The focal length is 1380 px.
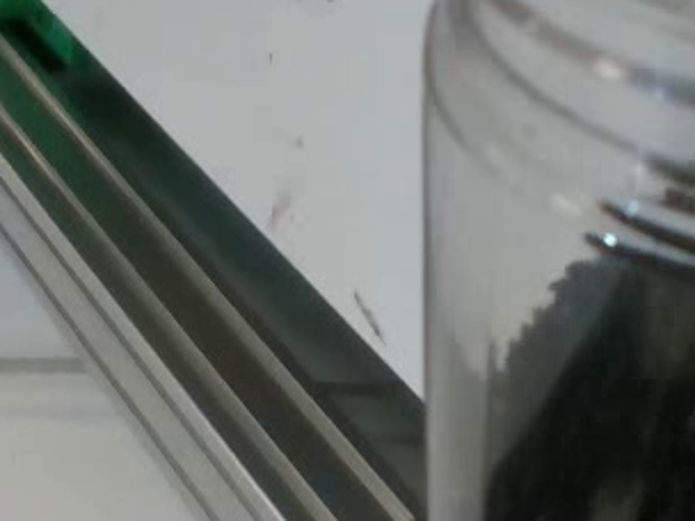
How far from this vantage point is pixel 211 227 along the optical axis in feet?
2.402

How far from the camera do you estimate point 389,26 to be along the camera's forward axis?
388 millimetres

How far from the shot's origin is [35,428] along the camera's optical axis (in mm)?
677

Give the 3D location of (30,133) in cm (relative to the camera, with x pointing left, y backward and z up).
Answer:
(16.8, -74.6, 6.7)

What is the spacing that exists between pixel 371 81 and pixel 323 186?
1.92 inches

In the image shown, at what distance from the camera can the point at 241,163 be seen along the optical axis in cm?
48.1

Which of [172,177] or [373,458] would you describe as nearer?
[373,458]

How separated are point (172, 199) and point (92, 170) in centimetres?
4.3

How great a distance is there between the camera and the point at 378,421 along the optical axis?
63.0cm

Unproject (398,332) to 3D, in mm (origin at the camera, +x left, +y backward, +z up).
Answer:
(-16, -422, -22)

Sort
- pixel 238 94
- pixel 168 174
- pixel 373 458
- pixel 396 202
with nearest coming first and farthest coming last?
pixel 396 202 → pixel 238 94 → pixel 373 458 → pixel 168 174

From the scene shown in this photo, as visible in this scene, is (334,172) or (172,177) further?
(172,177)

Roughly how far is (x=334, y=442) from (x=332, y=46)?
21.5 centimetres

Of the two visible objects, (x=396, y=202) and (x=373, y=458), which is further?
(x=373, y=458)

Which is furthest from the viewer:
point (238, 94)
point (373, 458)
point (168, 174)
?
point (168, 174)

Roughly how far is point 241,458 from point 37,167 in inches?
9.22

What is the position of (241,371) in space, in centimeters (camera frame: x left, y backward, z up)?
(4.7, -60.7, -4.9)

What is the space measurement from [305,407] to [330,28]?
0.223 meters

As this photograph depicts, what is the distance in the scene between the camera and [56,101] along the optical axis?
77.5 cm

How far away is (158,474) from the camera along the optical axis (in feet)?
2.142

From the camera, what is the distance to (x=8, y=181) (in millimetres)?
729

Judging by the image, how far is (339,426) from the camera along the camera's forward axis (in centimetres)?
58.5

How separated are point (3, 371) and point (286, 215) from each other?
0.965 ft
